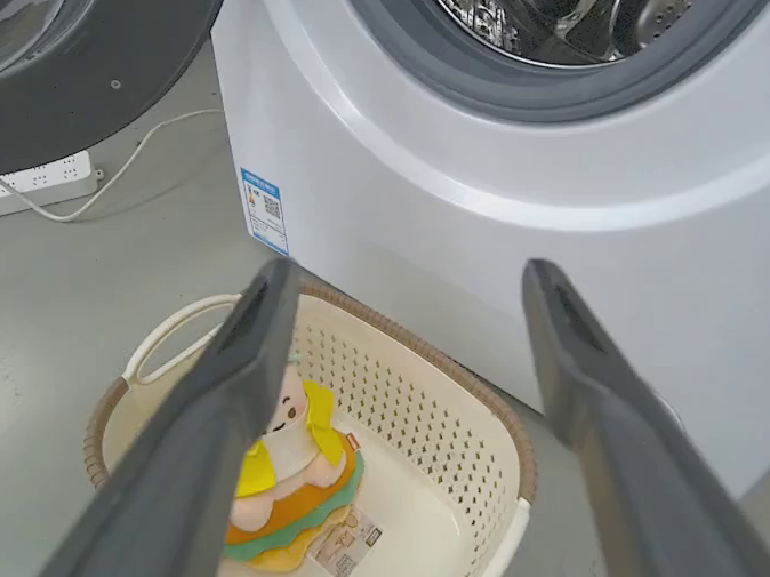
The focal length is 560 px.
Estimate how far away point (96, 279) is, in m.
0.73
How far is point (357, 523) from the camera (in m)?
0.49
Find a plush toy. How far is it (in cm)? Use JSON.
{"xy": [303, 461], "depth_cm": 43.2}
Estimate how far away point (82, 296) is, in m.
0.70
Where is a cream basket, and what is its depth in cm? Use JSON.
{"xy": [446, 491], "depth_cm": 50.1}
